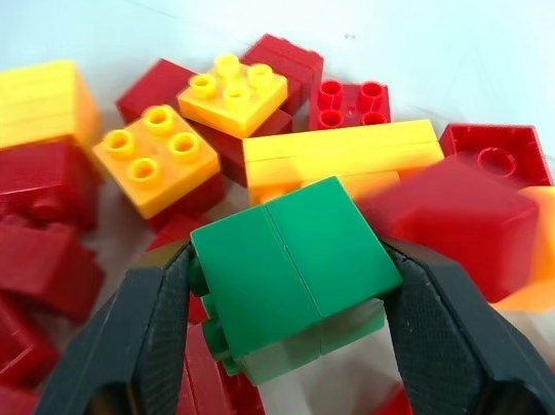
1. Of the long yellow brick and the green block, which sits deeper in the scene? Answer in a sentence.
It's the long yellow brick.
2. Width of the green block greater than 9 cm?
Nope
